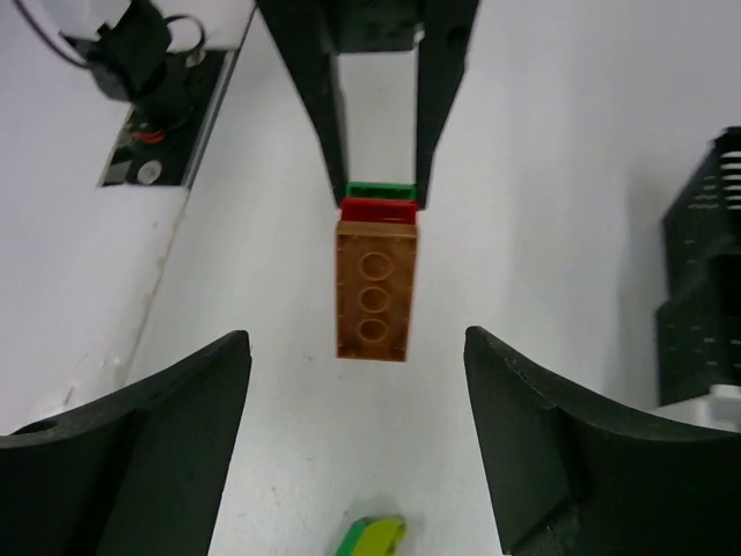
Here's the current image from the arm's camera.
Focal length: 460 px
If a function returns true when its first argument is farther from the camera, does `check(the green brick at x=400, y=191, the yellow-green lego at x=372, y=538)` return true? No
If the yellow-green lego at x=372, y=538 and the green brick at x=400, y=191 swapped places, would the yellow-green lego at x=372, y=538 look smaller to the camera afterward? No
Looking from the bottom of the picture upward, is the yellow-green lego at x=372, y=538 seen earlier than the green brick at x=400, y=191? Yes
